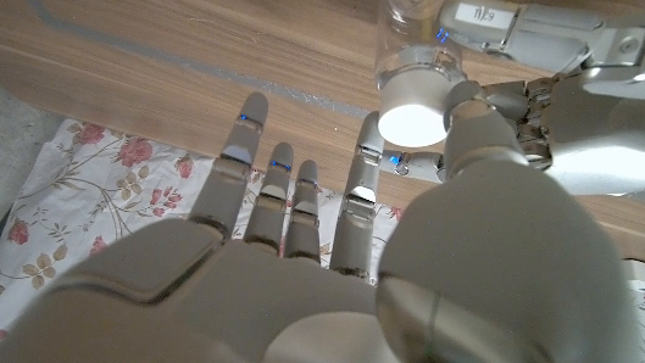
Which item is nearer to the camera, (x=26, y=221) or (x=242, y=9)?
(x=242, y=9)

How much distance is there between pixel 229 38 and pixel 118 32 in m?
0.14

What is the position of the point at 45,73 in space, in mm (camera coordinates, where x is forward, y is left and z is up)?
(432, 415, 149)

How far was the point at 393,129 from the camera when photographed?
6.04 inches

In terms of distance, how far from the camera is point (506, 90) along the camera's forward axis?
18.4cm

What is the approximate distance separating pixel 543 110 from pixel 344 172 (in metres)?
0.35

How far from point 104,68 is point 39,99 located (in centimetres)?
23.6

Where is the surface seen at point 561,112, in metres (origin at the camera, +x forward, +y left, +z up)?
(0.163, -0.147, 0.039)

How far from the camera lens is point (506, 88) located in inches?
7.28

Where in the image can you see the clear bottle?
[415, 21]

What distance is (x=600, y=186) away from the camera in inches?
6.50

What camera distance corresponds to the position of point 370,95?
326mm

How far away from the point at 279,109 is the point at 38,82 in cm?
40.4

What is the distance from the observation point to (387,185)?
1.693 feet

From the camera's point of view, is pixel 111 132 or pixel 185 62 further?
pixel 111 132

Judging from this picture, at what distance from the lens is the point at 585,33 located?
13.0 cm

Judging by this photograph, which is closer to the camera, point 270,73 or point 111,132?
point 270,73

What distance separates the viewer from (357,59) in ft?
0.94
